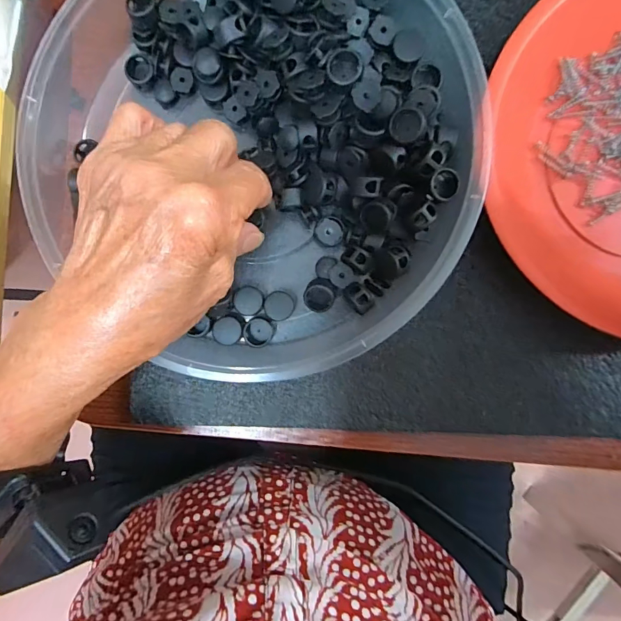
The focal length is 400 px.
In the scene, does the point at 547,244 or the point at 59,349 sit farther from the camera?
the point at 547,244

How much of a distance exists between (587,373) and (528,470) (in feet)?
2.063

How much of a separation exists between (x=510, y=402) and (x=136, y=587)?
27.1 centimetres

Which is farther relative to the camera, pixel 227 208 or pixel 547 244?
pixel 547 244

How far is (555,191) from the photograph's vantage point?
235mm

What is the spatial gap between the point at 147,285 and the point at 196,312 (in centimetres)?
2.7

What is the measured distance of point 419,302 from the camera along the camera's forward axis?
8.13 inches

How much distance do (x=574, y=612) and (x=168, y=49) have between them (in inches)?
36.30

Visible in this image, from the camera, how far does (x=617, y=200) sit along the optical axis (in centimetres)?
23.3

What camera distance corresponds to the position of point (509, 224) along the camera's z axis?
218 mm

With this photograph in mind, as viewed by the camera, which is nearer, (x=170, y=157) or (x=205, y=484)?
(x=170, y=157)

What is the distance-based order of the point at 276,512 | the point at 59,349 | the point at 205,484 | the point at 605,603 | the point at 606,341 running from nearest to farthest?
the point at 59,349
the point at 606,341
the point at 276,512
the point at 205,484
the point at 605,603

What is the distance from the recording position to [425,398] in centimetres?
23.8

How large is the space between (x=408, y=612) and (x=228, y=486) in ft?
0.493

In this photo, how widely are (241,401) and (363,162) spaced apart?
15.0 centimetres

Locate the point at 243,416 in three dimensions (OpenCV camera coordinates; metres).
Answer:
(-0.042, 0.063, 0.238)

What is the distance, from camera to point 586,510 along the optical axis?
2.610 ft

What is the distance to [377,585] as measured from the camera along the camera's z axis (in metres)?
0.277

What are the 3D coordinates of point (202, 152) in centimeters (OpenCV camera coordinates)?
(-4.5, -6.4, 16.1)

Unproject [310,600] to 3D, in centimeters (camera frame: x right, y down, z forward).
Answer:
(-0.1, 16.8, 23.5)

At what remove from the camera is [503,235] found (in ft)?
0.702

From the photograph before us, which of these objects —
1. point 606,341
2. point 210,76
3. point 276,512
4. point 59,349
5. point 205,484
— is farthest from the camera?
point 205,484

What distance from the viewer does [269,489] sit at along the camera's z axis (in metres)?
0.314
